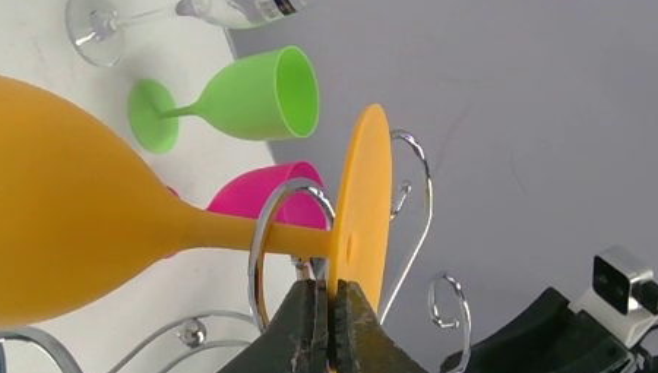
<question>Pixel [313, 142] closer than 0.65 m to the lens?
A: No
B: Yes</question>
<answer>A</answer>
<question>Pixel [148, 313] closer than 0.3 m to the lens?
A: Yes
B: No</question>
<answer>B</answer>
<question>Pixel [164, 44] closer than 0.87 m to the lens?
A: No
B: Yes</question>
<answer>B</answer>
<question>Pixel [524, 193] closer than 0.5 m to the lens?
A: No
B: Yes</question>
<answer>A</answer>
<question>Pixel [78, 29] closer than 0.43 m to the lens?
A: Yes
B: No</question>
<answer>B</answer>
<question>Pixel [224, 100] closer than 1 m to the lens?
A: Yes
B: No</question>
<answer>A</answer>
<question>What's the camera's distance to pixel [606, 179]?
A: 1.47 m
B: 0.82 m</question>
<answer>B</answer>
